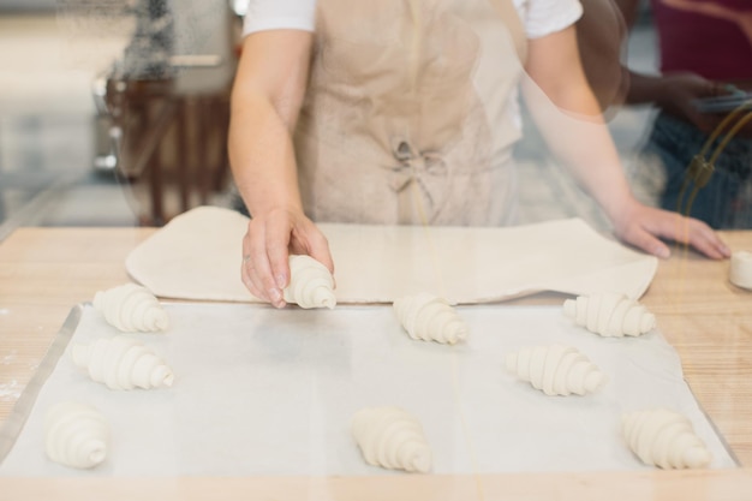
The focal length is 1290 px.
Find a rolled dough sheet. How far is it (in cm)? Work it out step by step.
Pixel: (399, 261)
Opposite edges: (129, 257), (655, 264)
Apparent size = sqrt((655 - 129)^2 + (264 - 257)^2) = 526 px
Physical size: about 69.0 cm
Depth = focal length * physical size / apparent size = 1290 * 69.0 / 526 = 169.2 cm
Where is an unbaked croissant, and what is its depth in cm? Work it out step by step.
Pixel: (121, 364)
Opposite edges: (71, 351), (173, 376)
Apparent size = sqrt((173 - 71)^2 + (376 - 351)^2) = 105 px
Physical size: about 11.6 cm
Depth = focal length * physical size / apparent size = 1290 * 11.6 / 105 = 142.5 cm
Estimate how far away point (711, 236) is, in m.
1.785
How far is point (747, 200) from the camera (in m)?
1.941
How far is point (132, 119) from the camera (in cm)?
167.9
